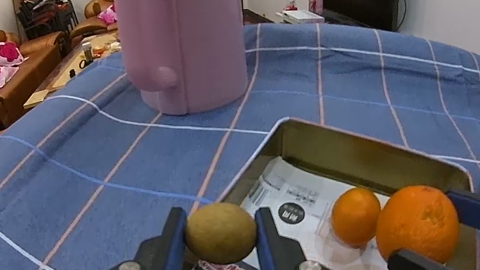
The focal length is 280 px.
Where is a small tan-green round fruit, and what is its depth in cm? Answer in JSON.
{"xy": [221, 232], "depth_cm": 10.1}
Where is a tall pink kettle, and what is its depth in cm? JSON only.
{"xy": [182, 16], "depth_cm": 24.8}
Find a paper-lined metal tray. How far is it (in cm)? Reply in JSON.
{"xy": [365, 149], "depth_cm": 17.8}
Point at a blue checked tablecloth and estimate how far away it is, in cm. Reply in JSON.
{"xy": [68, 181], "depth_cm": 22.2}
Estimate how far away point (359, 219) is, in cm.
14.6
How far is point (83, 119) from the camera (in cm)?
28.6
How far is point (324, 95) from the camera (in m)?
0.31
